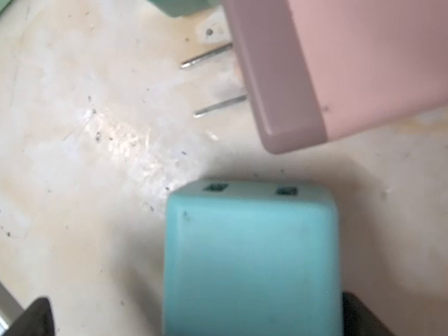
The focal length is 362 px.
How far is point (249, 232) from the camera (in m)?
0.083
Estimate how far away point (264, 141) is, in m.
0.081
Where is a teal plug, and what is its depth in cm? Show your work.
Position in the image: (253, 279)
Edges: (163, 303), (342, 303)
Size in pixels = 342 − 163 = 179 px
Physical size ≈ 4.1 cm
Depth = focal length × physical size / size in pixels = 362 × 4.1 / 179 = 8.3 cm
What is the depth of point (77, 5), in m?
0.125
